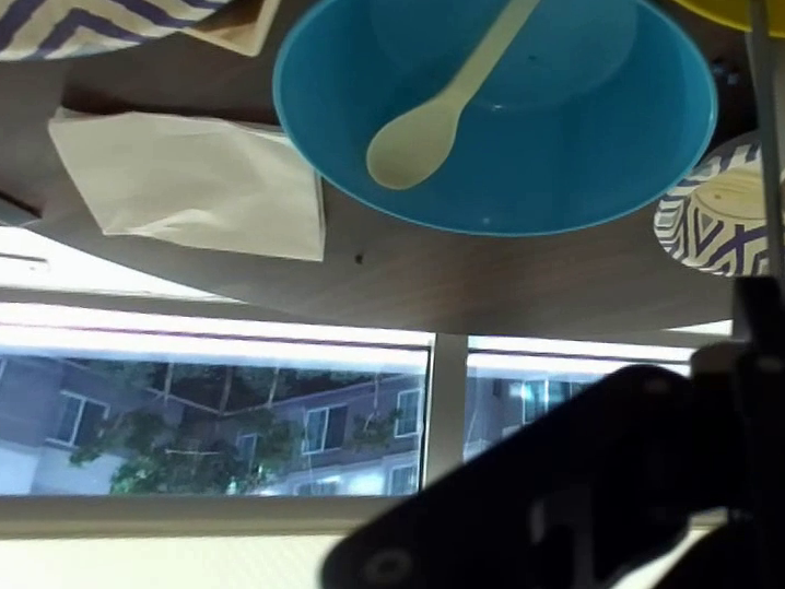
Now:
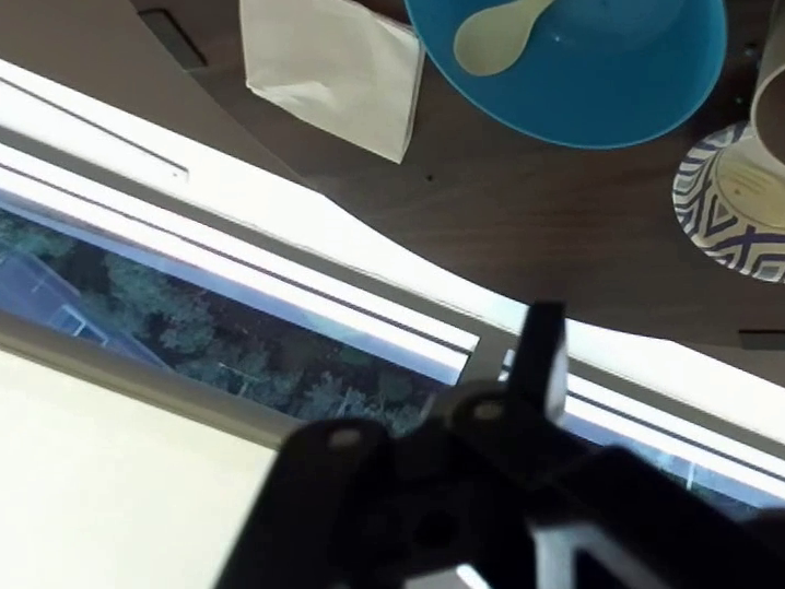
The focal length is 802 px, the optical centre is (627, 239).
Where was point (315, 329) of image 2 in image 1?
[255, 372]
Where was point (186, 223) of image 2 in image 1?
[62, 311]
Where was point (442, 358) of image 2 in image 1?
[400, 360]
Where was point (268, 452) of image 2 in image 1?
[262, 540]
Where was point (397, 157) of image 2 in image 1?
[317, 255]
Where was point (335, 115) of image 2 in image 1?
[226, 232]
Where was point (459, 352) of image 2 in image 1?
[418, 350]
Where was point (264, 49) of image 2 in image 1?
[110, 193]
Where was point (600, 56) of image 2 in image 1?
[540, 113]
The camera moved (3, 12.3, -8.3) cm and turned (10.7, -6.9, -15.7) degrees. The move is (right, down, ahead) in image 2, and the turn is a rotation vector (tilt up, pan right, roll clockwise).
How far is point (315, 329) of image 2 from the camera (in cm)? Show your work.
Same point in image 1: (255, 372)
Lens distortion: small
Corrected for the turn = (255, 372) rotated by (-10.7, 6.9, 15.7) degrees = (313, 426)
Parallax in y = 426 - 329 = 97 px
Pixels from centre = 426 - 239 = 187 px
Depth = (focal length * move down - pixels from centre * move ahead) / parallax = (802 * 12.3 - 187 * (-8.3)) / 97 = (9864.6 - (-1552.1)) / 97 = 11416.7 / 97 = 117.7 cm
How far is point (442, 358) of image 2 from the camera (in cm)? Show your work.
Same point in image 1: (400, 360)
Lens distortion: small
Corrected for the turn = (400, 360) rotated by (-10.7, 6.9, 15.7) degrees = (449, 457)
Parallax in y = 457 - 358 = 99 px
Pixels from centre = 457 - 239 = 218 px
Depth = (focal length * move down - pixels from centre * move ahead) / parallax = (802 * 12.3 - 218 * (-8.3)) / 99 = (9864.6 - (-1809.4)) / 99 = 11674 / 99 = 117.9 cm
